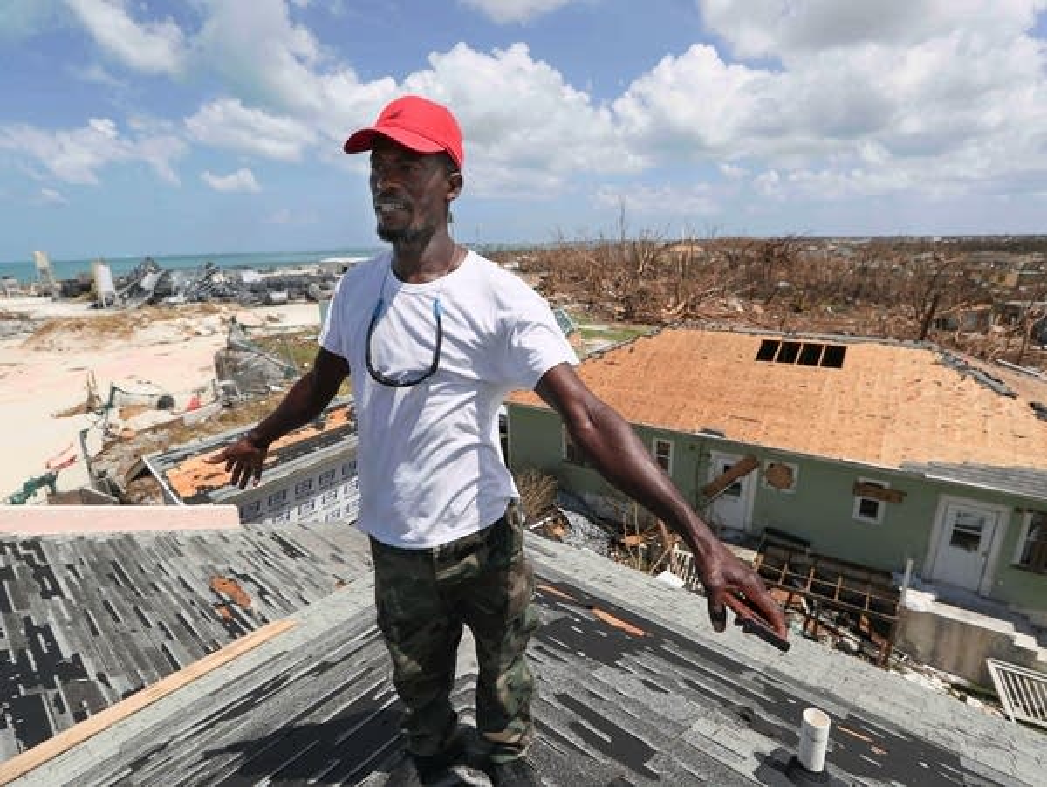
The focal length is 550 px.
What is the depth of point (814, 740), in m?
2.781
